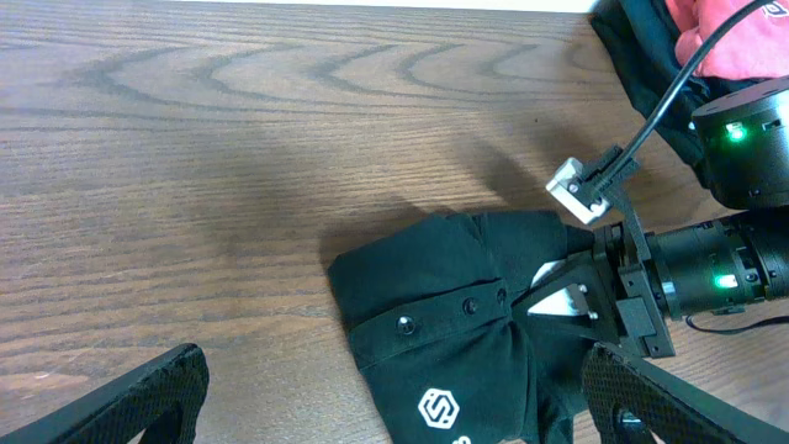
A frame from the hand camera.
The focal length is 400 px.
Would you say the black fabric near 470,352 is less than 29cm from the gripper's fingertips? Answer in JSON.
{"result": true}
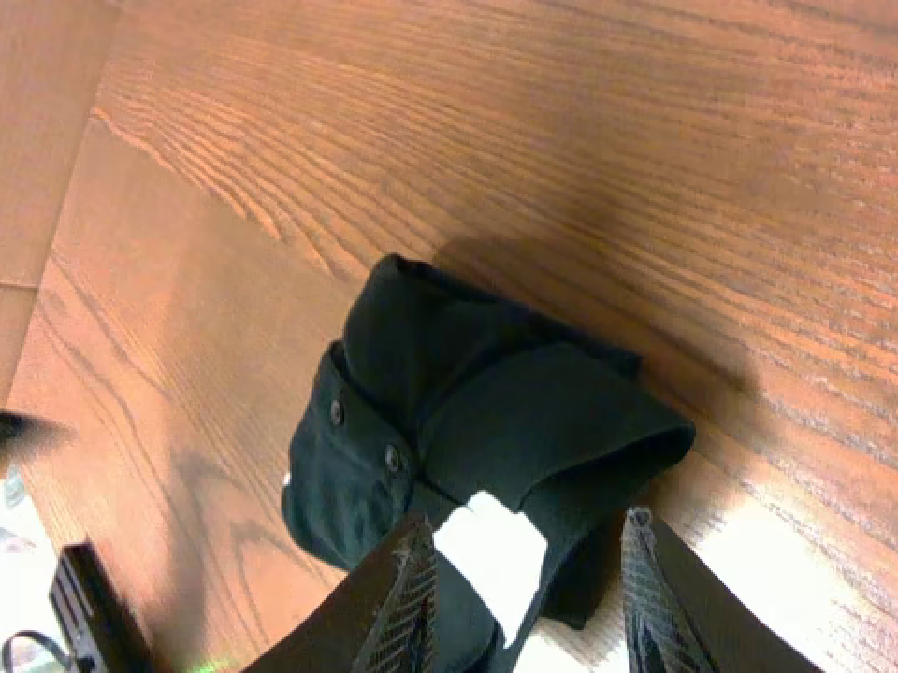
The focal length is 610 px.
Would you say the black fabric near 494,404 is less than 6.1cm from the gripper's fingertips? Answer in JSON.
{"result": false}
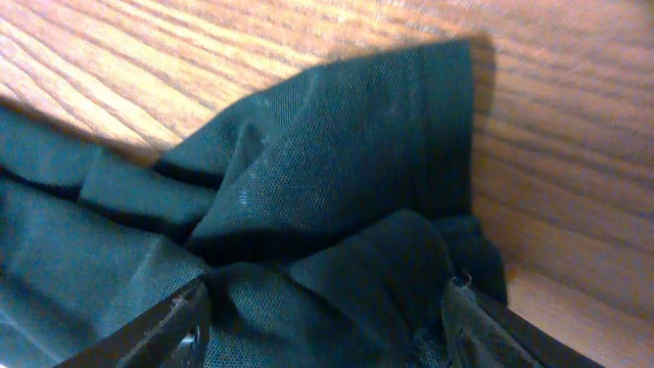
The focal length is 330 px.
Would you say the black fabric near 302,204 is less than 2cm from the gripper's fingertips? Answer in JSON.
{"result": false}
